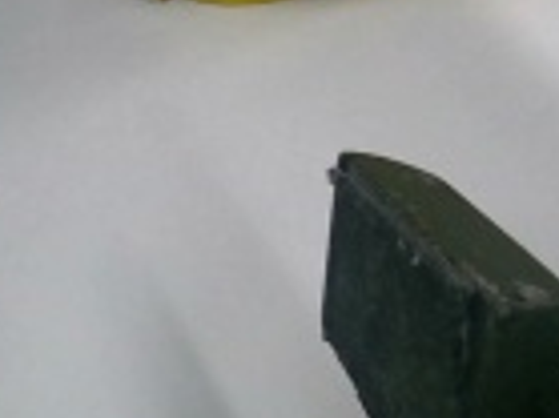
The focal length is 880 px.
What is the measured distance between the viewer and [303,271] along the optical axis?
17.6 centimetres

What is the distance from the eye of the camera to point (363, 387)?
0.101 meters

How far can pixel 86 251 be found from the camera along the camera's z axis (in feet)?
0.592

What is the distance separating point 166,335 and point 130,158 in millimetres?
45

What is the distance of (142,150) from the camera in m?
0.196

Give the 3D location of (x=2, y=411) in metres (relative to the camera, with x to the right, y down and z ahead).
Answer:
(-0.052, 0.039, 0.160)

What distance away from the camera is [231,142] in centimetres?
19.6

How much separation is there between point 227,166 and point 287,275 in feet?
0.099

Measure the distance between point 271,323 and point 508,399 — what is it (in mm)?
92

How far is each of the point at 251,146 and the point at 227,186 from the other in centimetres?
1.2

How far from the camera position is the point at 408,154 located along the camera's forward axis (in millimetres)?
192

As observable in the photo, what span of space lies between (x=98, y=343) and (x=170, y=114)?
60mm

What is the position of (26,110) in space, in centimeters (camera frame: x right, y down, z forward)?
(-6.1, -2.4, 20.4)

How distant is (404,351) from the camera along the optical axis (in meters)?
0.091

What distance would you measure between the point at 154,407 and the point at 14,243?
0.163 ft

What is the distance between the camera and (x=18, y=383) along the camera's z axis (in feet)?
0.536

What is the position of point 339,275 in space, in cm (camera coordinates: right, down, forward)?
(0.7, 0.8, 11.3)

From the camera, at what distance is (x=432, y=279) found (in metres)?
0.085
